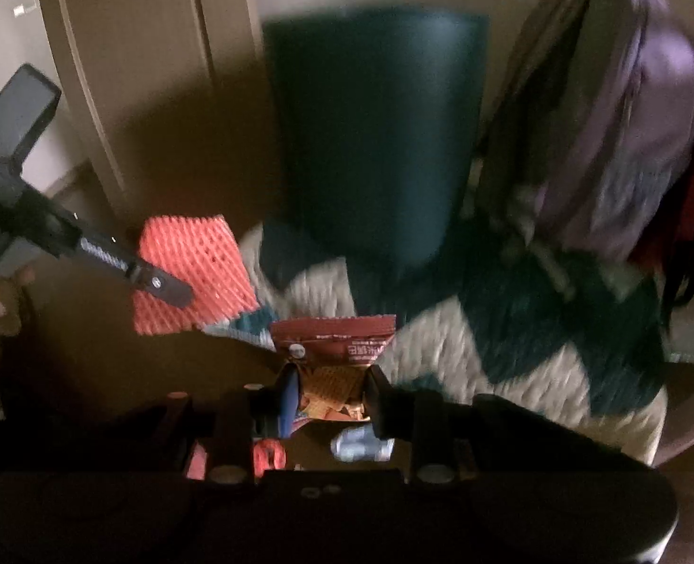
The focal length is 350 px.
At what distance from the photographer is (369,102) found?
0.28m

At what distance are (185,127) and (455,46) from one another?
822 millimetres

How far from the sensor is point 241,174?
0.90 metres

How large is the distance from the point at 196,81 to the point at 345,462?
36.63 inches

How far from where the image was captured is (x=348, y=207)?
38.5 centimetres

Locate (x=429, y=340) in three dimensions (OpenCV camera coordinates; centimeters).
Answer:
(8.8, 6.2, 36.1)

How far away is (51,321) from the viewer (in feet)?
2.90

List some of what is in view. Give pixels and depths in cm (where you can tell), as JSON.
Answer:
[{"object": "pale wrapper", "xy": [360, 444], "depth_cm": 58.3}, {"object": "flat foam net", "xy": [194, 271]}, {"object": "red scrap", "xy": [268, 455]}, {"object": "crumpled red-brown snack wrapper", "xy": [333, 347], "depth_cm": 13.7}, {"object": "purple backpack", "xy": [625, 124]}, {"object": "teal bin", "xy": [373, 129], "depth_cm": 29.6}]

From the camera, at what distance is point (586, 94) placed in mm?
271

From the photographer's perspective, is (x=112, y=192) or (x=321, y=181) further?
(x=112, y=192)

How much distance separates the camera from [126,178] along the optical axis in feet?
3.22

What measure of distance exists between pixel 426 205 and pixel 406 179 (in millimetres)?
40

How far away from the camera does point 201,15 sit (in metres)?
0.57

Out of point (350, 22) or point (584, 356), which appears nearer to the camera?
point (350, 22)

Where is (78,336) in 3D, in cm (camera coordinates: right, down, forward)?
(-83.8, 17.0, 84.3)

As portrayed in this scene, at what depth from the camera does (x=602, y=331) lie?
32.6 centimetres

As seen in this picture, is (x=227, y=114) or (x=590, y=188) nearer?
(x=590, y=188)

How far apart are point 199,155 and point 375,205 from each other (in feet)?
2.40
